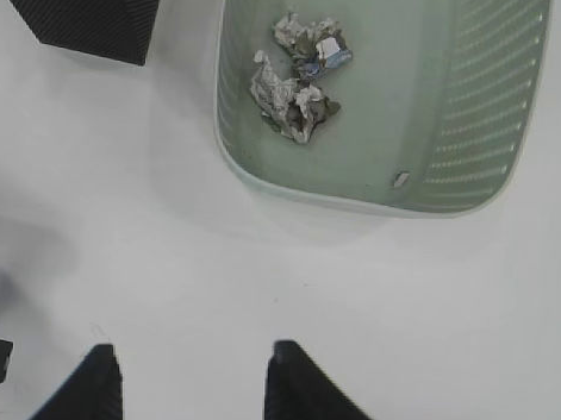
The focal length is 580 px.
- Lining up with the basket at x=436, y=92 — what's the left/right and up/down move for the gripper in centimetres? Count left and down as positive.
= (-16.0, -0.3)
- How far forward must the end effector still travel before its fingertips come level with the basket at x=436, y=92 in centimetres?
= 27.1
